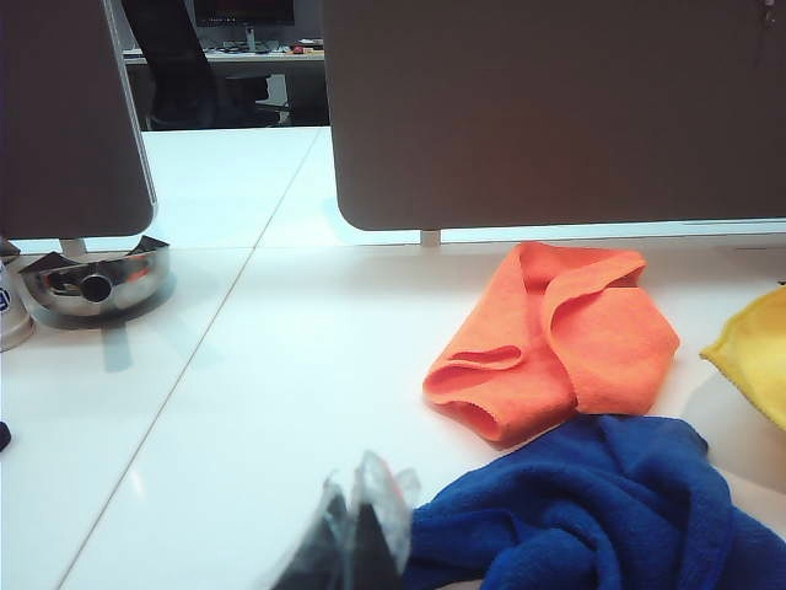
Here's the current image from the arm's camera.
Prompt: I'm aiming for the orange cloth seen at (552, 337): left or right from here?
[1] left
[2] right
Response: [2] right

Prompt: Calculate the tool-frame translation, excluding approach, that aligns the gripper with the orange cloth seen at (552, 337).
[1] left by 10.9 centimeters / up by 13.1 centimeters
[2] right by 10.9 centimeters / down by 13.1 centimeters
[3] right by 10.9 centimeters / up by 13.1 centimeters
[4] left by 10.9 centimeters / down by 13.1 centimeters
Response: [2] right by 10.9 centimeters / down by 13.1 centimeters

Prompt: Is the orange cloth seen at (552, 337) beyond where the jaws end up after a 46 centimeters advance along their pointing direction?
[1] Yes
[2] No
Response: [2] No

